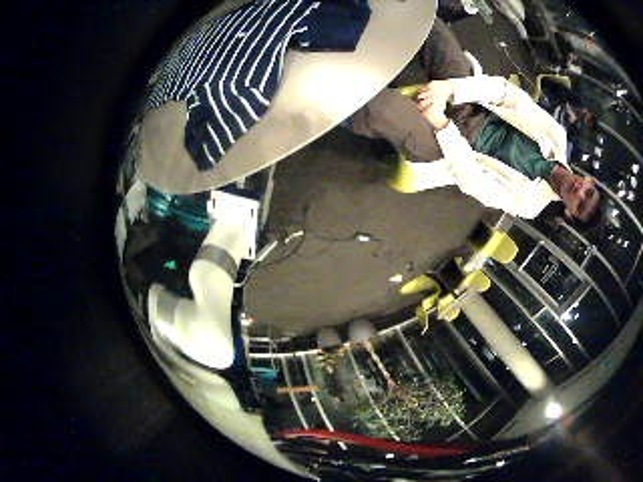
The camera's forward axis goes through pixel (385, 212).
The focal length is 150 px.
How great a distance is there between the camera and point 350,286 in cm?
172.6

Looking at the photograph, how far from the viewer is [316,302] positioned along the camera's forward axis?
1641 mm

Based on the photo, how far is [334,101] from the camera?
211mm

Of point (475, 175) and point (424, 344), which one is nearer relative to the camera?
point (475, 175)

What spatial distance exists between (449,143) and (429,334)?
503.7 cm

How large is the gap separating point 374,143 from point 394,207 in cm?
60.7

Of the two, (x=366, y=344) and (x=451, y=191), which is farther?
(x=366, y=344)

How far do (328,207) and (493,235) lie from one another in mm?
2292

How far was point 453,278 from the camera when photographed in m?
2.698

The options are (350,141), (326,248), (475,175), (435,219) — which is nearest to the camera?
(475,175)

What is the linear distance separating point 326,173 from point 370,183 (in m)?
0.345

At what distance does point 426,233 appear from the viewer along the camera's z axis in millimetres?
1814

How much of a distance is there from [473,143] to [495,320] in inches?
140.93

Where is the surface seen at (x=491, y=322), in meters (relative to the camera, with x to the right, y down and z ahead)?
(2.155, 2.251, 2.211)

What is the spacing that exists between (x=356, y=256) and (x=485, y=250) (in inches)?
77.36

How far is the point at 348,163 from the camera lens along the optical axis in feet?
3.313

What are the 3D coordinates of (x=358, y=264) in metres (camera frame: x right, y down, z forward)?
(-0.295, 0.566, 1.578)

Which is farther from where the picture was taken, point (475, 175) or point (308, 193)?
point (308, 193)

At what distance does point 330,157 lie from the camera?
936 millimetres

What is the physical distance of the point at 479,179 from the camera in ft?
1.553

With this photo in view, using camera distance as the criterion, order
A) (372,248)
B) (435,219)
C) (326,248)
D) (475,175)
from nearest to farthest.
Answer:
(475,175), (326,248), (372,248), (435,219)

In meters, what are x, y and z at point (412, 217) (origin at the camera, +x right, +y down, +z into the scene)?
(0.284, 0.059, 1.557)

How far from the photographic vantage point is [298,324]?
5.807 ft
